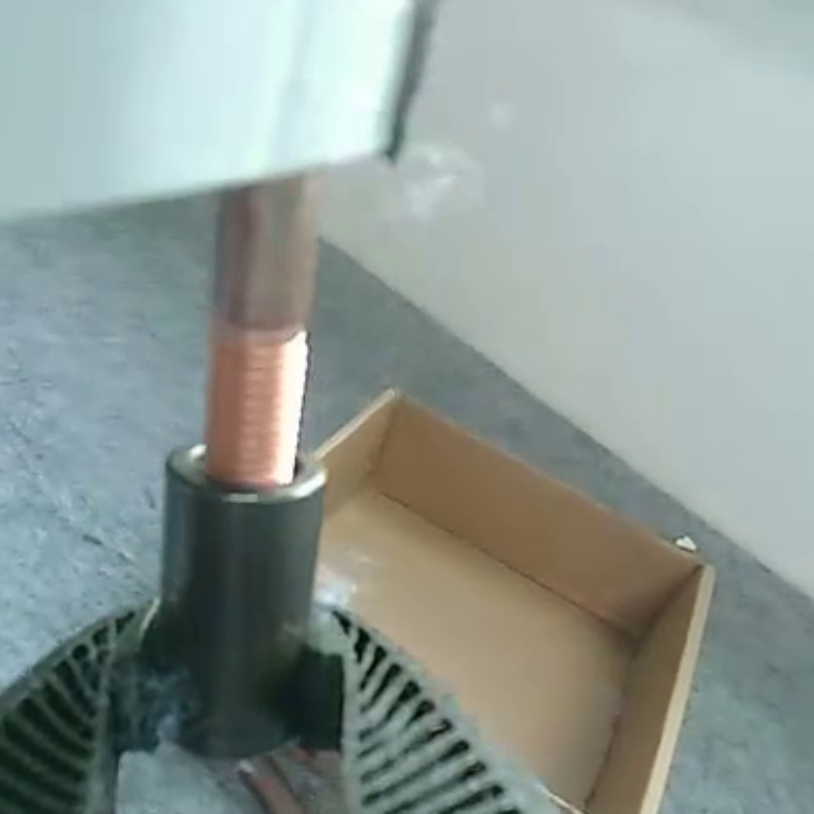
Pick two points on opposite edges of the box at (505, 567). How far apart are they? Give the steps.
Real span ≈ 16.1 cm
Opposite edges: (353, 419), (676, 733)
Span in pixels = sqrt((676 - 353)^2 + (733 - 419)^2) = 450 px
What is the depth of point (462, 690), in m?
0.35
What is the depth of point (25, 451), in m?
0.39
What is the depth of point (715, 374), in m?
0.48
